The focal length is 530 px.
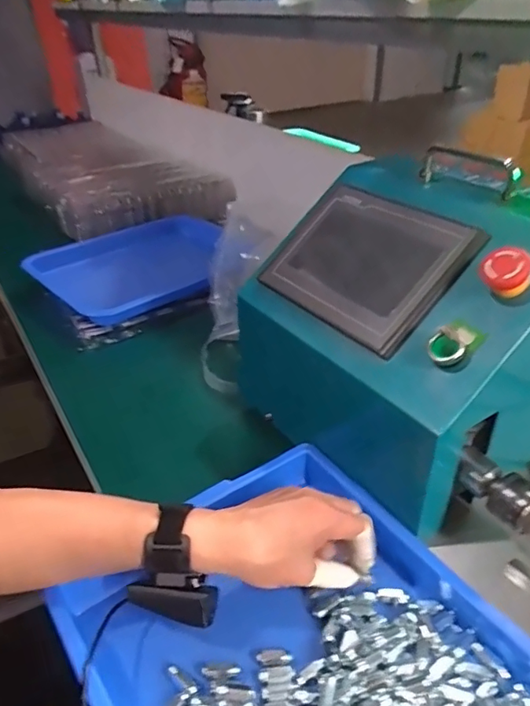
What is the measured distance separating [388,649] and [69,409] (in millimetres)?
672

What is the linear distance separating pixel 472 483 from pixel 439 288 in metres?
0.17

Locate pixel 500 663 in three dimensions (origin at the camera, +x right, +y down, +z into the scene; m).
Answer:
(0.186, 0.245, 0.418)

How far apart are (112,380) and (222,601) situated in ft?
1.63

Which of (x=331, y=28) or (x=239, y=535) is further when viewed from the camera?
(x=331, y=28)

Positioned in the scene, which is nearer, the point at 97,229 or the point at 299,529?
the point at 299,529

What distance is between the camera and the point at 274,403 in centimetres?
66.4

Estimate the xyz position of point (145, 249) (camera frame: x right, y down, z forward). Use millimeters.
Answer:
(-246, -213, 1092)

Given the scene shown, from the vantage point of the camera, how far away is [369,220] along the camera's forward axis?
1.802 ft

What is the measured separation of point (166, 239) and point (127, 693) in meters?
0.87

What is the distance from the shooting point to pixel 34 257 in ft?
3.13

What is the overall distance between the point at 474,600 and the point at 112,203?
1006 mm

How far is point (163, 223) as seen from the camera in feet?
3.66

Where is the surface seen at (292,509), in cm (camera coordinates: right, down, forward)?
(2.2, 12.6, 42.7)

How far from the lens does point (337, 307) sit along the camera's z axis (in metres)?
0.52

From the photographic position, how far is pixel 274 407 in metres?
0.67

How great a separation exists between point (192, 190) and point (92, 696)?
0.95 m

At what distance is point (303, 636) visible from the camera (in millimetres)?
438

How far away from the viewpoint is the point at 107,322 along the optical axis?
0.84 metres

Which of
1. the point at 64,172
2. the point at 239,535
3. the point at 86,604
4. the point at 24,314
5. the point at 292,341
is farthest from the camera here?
the point at 64,172

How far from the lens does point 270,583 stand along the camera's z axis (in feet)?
1.38

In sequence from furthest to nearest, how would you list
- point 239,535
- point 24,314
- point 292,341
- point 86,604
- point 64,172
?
point 64,172 > point 24,314 > point 292,341 > point 86,604 > point 239,535

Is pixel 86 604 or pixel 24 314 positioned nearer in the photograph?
pixel 86 604
